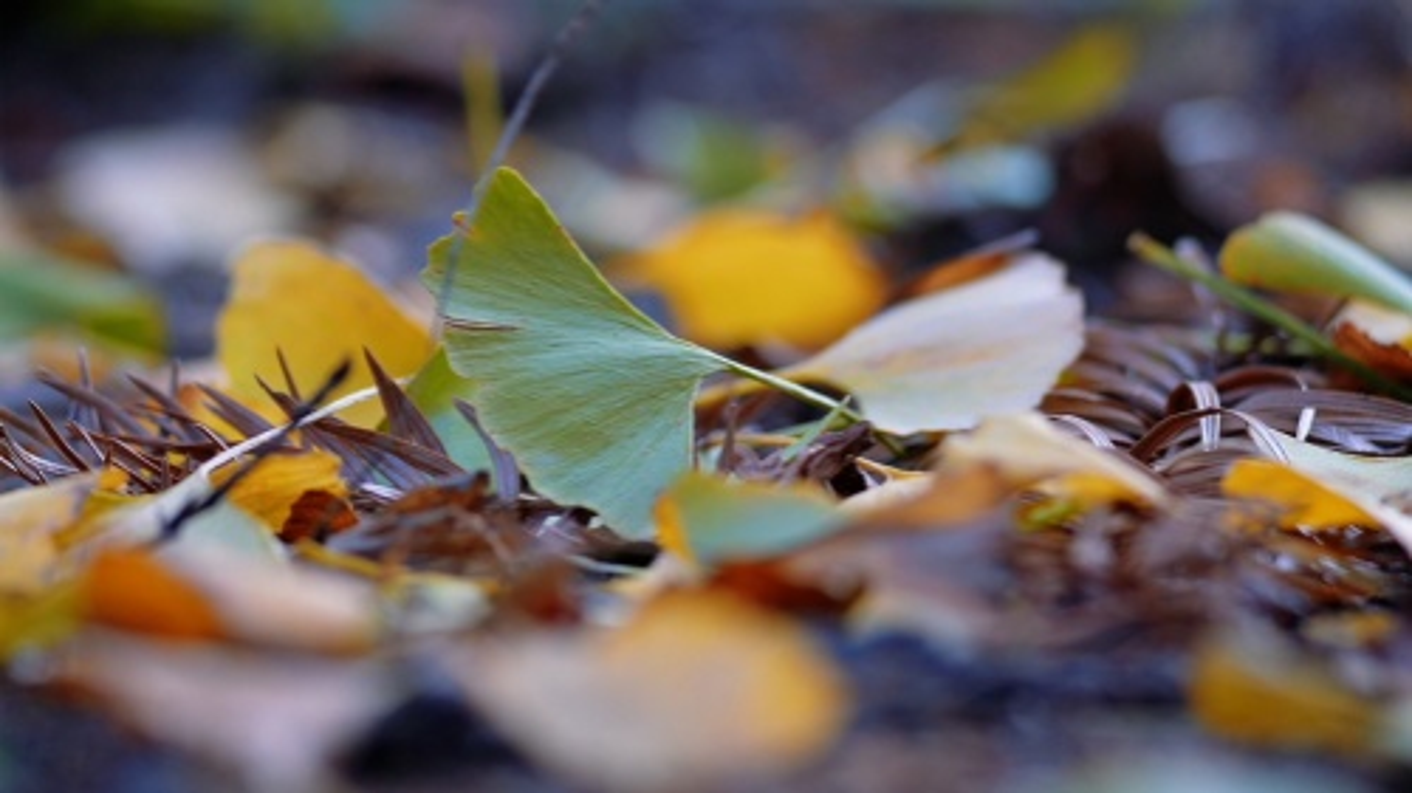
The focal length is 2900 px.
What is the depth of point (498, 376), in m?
0.427
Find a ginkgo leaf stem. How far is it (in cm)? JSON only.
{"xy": [792, 388], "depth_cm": 44.5}
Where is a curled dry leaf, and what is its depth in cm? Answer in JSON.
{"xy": [958, 351], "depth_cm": 46.9}
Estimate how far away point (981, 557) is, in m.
0.364
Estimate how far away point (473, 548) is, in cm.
40.7
